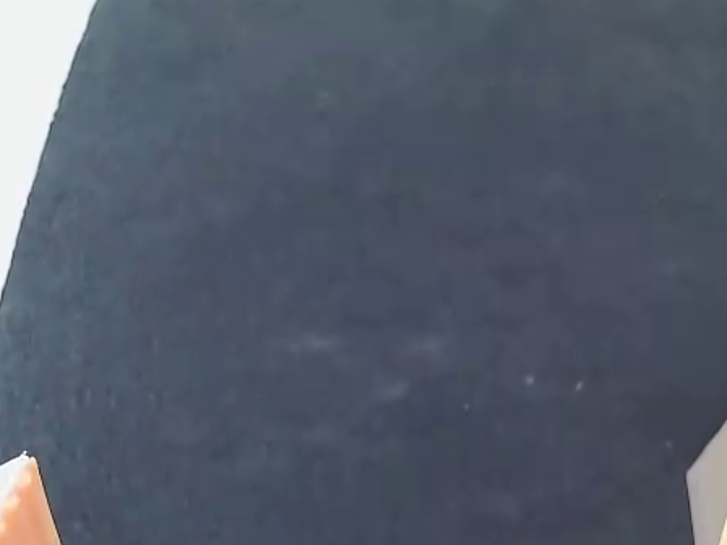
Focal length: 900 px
depth diff the spot at column 49, row 64 - the spot at column 286, row 321: 13 cm
distance from camera to the spot at column 211, row 17: 62 cm
the spot at column 581, row 364 z distance from camera: 46 cm
the spot at column 469, row 344 z-depth: 46 cm
depth reading for the spot at column 476, row 5: 64 cm
depth to the spot at column 599, row 300: 48 cm
